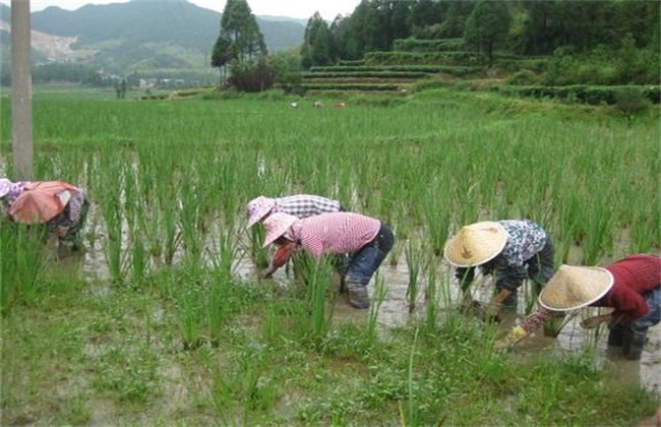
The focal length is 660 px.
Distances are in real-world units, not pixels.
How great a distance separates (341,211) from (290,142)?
526cm

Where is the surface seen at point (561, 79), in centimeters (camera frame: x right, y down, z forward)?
(743, -430, 2134)

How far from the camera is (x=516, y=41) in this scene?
1320 inches

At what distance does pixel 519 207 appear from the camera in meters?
5.40

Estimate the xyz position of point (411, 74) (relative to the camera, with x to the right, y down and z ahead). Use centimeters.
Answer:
(372, -638, 3055)

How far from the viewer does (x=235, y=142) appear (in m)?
8.34

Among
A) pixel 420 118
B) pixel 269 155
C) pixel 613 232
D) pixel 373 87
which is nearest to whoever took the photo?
pixel 613 232

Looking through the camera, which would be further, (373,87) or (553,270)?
(373,87)

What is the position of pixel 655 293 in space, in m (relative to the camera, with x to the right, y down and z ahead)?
(1.55, 0.38, 3.16)

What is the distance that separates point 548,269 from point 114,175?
3.69 meters

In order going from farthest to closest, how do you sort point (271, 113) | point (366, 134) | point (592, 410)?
point (271, 113) > point (366, 134) > point (592, 410)

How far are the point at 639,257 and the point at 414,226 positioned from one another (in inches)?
82.2

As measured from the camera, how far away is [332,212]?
383 centimetres

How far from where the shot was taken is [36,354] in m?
2.78

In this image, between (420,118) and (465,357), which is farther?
(420,118)

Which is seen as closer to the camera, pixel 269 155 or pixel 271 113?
pixel 269 155

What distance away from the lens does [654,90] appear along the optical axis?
16.0 metres

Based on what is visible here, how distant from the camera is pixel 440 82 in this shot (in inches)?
1034

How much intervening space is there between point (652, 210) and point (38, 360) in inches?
169

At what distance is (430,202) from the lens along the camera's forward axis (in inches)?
186

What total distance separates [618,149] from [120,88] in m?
32.4

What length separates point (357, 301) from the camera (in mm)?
3664

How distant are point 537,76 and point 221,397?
26137mm
